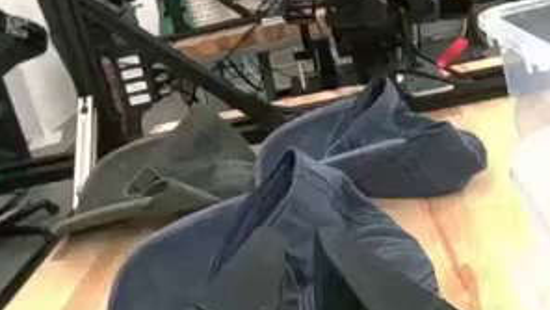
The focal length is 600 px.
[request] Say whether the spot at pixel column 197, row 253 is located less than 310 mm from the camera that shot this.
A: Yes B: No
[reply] B
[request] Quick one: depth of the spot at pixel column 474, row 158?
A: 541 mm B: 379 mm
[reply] A
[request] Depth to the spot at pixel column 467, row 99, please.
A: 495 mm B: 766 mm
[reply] B
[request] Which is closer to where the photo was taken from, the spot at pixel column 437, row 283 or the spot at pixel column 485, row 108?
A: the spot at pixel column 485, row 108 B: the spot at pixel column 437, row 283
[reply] B
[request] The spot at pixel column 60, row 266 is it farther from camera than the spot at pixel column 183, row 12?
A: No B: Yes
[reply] A
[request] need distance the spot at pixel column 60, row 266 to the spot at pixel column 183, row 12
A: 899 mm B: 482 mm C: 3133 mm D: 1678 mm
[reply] D
